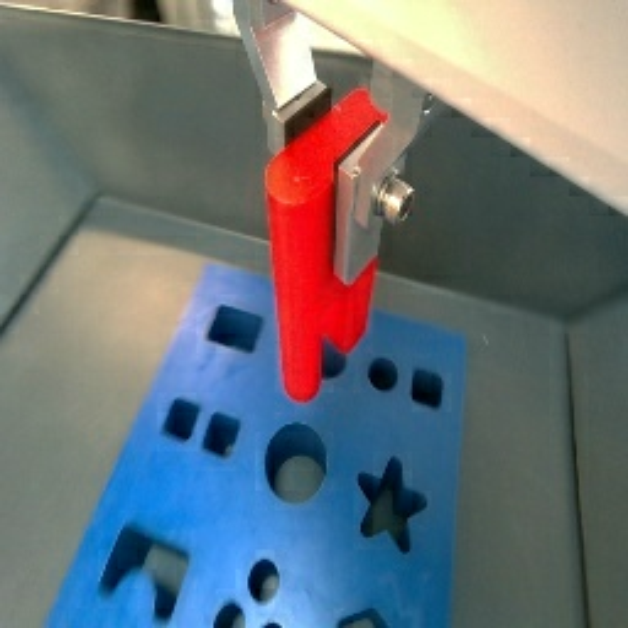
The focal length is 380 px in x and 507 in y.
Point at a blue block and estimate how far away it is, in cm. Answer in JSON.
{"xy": [212, 511], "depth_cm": 24.9}
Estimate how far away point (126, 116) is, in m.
0.389
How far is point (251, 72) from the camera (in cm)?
32.4
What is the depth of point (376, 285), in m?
0.391
